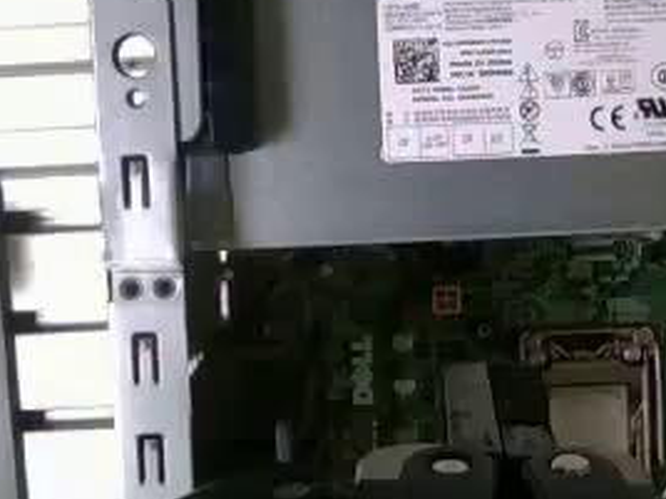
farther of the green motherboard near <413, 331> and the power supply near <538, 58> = the green motherboard
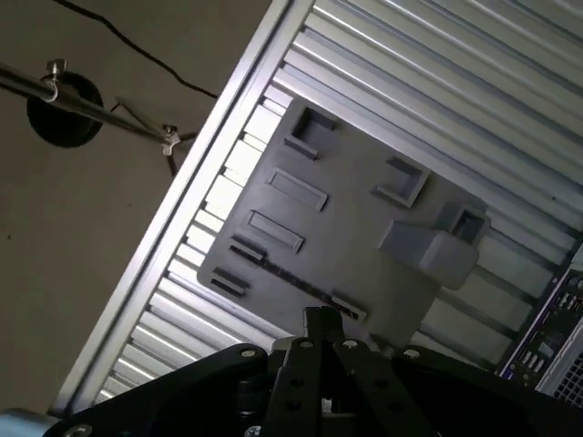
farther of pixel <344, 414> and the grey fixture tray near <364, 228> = the grey fixture tray near <364, 228>
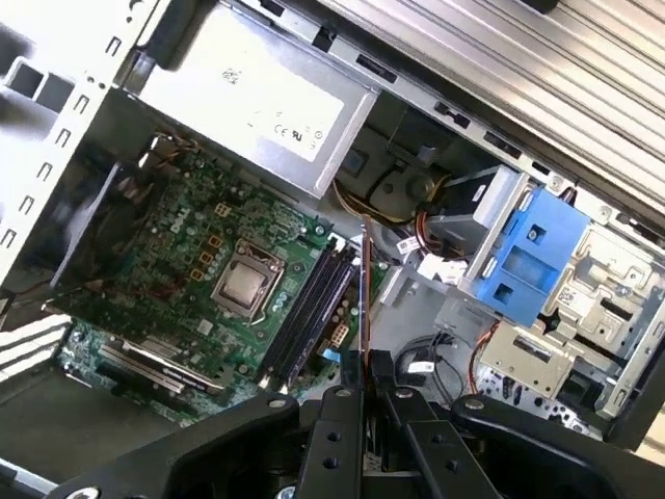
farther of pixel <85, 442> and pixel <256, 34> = pixel <85, 442>
